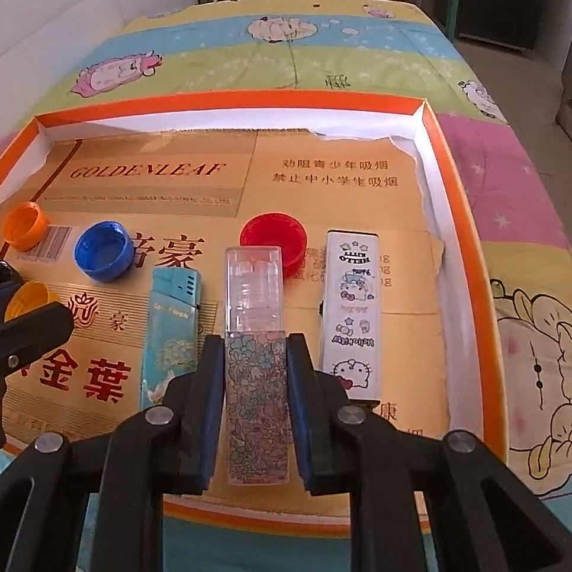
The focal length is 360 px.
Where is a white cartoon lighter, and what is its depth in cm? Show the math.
Location: (350, 305)
Edges: (322, 314), (381, 316)
Apparent size = sqrt((381 - 322)**2 + (316 - 314)**2) = 59 px
True size ~ 2.4 cm
Distance = focal length * true size / apparent size = 360 * 2.4 / 59 = 14.6 cm
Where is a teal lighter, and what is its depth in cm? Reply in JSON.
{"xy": [172, 329], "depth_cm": 14.5}
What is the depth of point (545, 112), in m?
1.130
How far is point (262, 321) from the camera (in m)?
0.124
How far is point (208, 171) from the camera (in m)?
0.220
